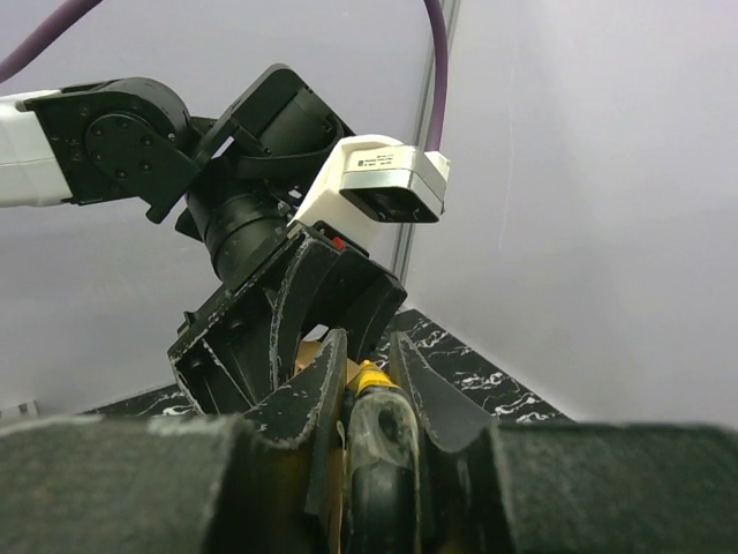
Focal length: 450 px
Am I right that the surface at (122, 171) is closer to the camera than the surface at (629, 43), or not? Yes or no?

Yes

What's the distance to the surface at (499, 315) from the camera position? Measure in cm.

90.1

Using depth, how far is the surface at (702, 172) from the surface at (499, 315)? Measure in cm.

41.7

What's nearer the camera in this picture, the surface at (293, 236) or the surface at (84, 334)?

surface at (293, 236)

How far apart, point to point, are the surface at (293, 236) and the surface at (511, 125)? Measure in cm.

69.2

